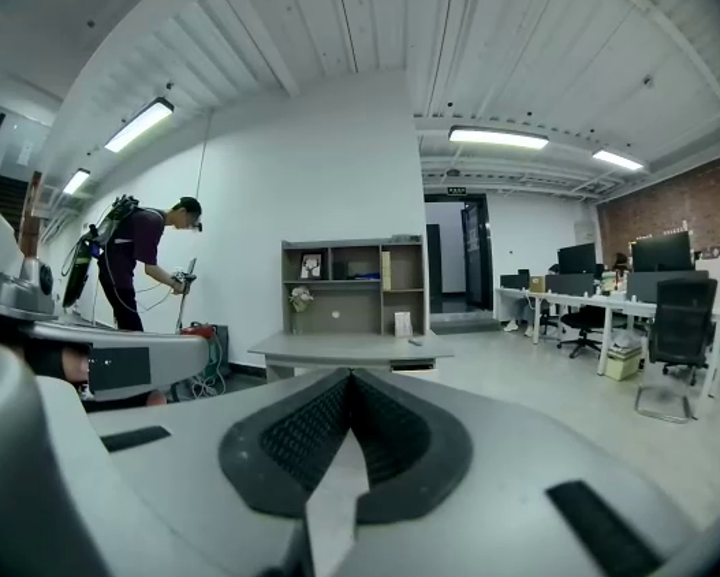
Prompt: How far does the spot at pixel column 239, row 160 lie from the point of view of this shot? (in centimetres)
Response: Approximately 142.8 centimetres

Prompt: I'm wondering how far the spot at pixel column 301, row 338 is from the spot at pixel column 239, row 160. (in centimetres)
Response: Approximately 158.3 centimetres

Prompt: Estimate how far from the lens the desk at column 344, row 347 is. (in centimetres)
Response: Approximately 104.4 centimetres

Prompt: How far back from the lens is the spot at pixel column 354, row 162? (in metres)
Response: Approximately 1.312 metres

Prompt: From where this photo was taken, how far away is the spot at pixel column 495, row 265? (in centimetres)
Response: Approximately 361.1 centimetres

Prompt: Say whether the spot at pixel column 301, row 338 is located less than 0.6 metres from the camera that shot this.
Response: No

